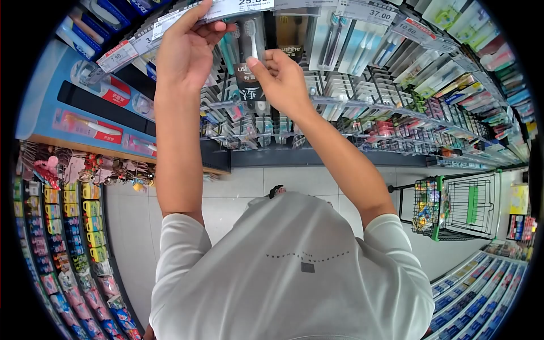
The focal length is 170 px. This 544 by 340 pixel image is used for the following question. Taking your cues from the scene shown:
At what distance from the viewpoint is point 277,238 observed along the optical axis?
266 millimetres

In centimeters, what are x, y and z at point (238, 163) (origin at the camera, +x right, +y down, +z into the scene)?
(-31.8, -11.5, 134.9)

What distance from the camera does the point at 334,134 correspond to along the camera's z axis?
0.256 m

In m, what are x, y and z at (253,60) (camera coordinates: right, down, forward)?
(-0.038, -0.180, 0.221)

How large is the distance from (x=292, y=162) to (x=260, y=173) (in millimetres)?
271

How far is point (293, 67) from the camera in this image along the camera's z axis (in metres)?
0.213

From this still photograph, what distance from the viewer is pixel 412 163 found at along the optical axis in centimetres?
127.2

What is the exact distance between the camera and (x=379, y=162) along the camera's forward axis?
1.284m

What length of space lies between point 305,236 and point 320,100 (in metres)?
0.319

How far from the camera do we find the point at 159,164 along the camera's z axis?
0.681ft

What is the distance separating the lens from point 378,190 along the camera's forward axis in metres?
0.272

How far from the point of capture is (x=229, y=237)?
0.255 m

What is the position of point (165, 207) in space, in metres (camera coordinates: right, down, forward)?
(-0.190, 0.051, 0.244)

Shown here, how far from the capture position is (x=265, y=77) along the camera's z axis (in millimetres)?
224

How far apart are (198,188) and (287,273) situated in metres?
0.191

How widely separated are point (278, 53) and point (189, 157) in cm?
20.4
